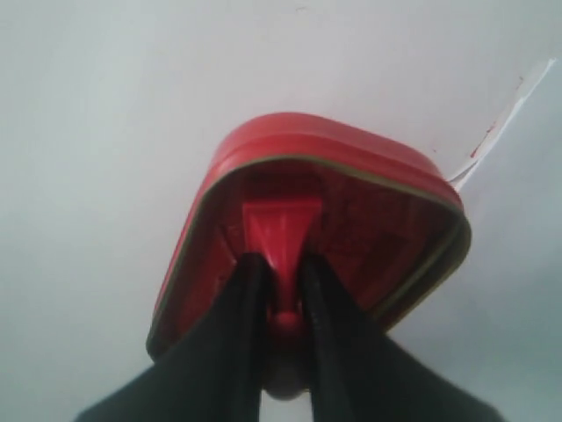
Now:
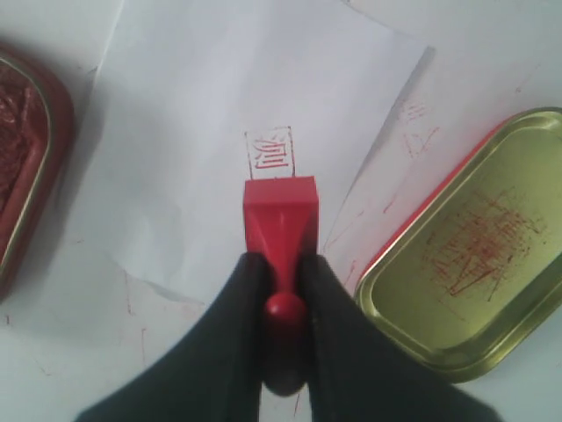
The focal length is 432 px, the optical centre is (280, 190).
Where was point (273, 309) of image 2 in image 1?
moved
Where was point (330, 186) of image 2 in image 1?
out of view
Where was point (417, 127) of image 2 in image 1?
out of view
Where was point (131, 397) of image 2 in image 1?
on the gripper
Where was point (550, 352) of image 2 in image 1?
out of view
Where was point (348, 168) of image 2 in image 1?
out of view
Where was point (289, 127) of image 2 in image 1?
out of view
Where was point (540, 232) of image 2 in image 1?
out of view
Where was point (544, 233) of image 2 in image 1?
out of view
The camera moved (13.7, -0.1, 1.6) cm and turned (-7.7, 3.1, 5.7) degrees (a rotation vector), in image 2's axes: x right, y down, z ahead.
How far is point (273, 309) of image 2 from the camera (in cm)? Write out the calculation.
In image 1: it moved, so can't triangulate
Estimated depth ≈ 9.9 cm
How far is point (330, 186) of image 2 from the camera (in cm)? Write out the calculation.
In image 1: out of view, so can't triangulate
Estimated depth ≈ 19.3 cm
